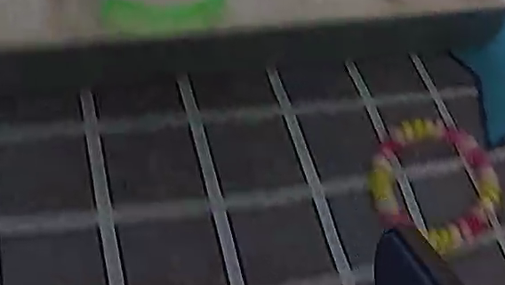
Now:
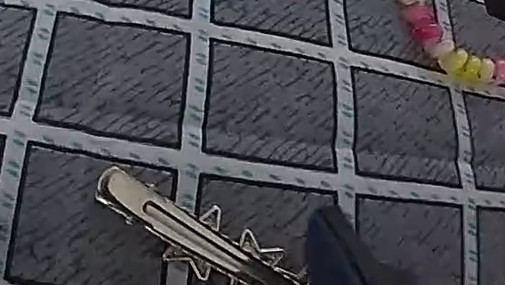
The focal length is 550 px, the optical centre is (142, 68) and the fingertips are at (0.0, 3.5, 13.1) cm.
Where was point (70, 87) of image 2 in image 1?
out of view
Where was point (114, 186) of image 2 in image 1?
out of view
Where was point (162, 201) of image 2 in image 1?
out of view
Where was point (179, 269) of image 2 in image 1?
out of view
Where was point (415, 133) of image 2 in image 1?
out of view
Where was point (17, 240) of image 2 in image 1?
out of view
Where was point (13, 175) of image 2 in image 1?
out of view
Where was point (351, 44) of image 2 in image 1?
[351, 262]
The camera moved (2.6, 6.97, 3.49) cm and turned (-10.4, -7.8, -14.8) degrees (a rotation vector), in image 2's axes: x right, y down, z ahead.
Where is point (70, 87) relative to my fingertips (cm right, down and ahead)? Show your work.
Match in image 1: out of view, so can't triangulate
Estimated depth ≈ 14.0 cm
Right of the camera = (x - centre x) * depth / focal length = (70 - 142) * 14.0 / 550 = -1.8 cm
Down from the camera = (y - centre y) * depth / focal length = (87 - 68) * 14.0 / 550 = 0.5 cm
Offset = (right, down, depth) - fingertips = (-1.8, 0.5, 14.0) - (0.0, 3.5, 13.1) = (-1.8, -3.0, 0.9) cm
Between the fingers? no
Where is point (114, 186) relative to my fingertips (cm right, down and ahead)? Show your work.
Match in image 1: out of view, so can't triangulate
Estimated depth ≈ 12.4 cm
Right of the camera = (x - centre x) * depth / focal length = (114 - 142) * 12.4 / 550 = -0.6 cm
Down from the camera = (y - centre y) * depth / focal length = (186 - 68) * 12.4 / 550 = 2.7 cm
Offset = (right, down, depth) - fingertips = (-0.6, 2.7, 12.4) - (0.0, 3.5, 13.1) = (-0.6, -0.8, -0.7) cm
Between the fingers? yes
